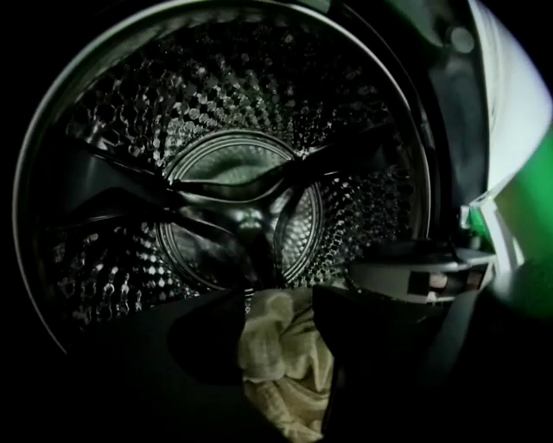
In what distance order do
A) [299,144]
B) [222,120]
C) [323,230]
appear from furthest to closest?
1. [323,230]
2. [299,144]
3. [222,120]

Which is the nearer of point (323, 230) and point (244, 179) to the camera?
point (244, 179)

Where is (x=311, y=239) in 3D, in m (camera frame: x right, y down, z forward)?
(0.126, 0.061, 0.455)

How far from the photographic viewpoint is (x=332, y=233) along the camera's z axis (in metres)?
0.40

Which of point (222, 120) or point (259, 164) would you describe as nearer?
point (222, 120)

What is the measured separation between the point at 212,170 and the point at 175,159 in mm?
100

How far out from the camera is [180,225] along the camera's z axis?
29.8cm

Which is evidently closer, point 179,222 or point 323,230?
point 179,222

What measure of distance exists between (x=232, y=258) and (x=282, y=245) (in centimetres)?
16.7

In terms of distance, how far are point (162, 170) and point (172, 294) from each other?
30.7 cm

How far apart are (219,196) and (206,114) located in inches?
7.88

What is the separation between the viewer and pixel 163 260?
10.57 inches

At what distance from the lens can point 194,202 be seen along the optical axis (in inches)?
12.11

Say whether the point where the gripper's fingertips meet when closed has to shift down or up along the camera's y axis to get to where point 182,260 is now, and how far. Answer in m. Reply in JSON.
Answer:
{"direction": "down", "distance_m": 0.055}

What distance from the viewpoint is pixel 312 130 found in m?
0.28

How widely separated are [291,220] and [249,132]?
11.94 inches

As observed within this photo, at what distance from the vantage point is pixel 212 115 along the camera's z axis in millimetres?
211

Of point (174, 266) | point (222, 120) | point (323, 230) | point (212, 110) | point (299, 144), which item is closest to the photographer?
point (212, 110)

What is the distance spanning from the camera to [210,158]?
0.31 m

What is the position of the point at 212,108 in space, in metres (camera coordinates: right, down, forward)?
(-0.124, -0.219, 0.187)

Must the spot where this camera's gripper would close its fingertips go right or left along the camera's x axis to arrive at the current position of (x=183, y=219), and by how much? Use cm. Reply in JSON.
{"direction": "left", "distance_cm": 25.3}

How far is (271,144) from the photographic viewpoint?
36.8 centimetres

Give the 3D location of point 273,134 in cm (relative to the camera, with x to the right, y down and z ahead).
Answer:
(-0.9, -26.4, 34.8)

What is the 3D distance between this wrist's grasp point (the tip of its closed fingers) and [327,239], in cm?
34.1

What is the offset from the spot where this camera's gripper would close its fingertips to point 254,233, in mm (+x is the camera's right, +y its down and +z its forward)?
(-76, -19, 288)

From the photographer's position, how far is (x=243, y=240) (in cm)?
37.9

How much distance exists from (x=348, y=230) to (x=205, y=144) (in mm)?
463
